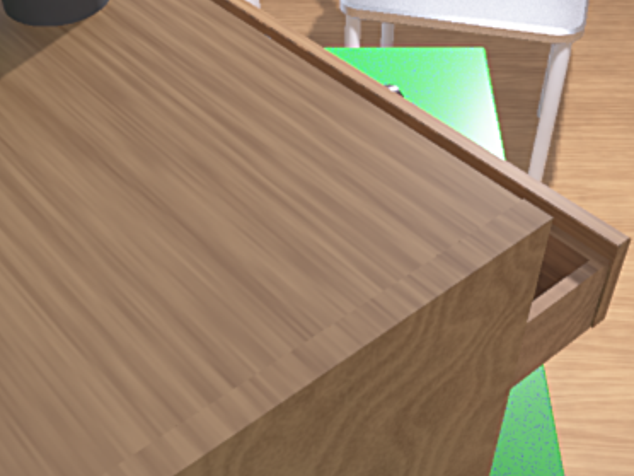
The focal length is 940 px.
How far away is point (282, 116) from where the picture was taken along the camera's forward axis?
0.444 m

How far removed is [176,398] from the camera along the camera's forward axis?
0.325 metres

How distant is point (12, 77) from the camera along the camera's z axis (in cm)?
46.8

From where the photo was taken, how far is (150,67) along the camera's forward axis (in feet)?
1.555

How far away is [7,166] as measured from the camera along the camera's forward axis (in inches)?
16.43

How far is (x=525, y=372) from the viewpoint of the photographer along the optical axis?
21.63 inches

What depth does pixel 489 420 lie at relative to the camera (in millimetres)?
477

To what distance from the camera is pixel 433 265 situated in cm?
37.3
